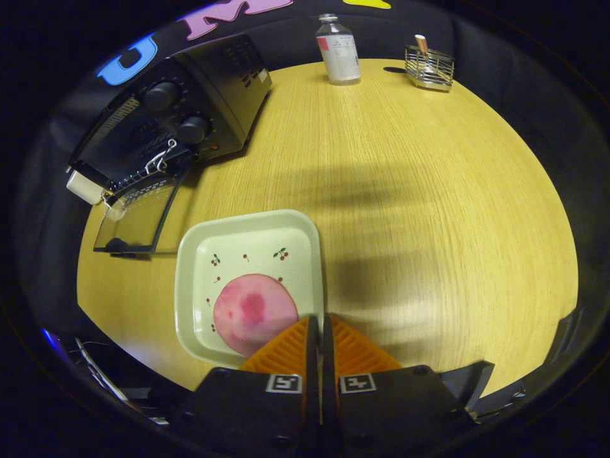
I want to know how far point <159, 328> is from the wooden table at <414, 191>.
34.7cm

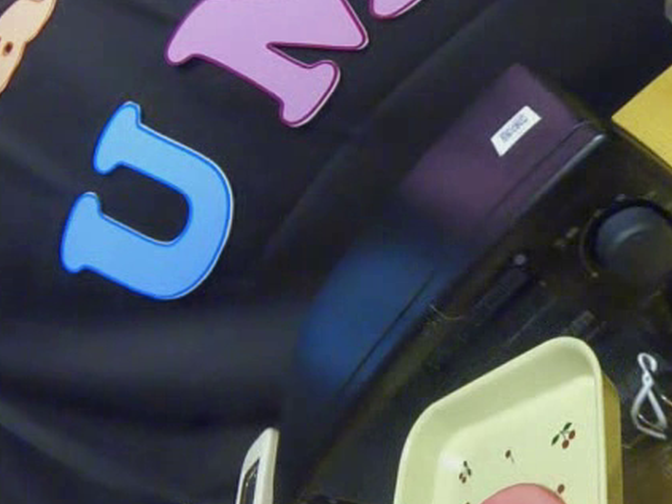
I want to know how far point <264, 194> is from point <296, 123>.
13.1cm

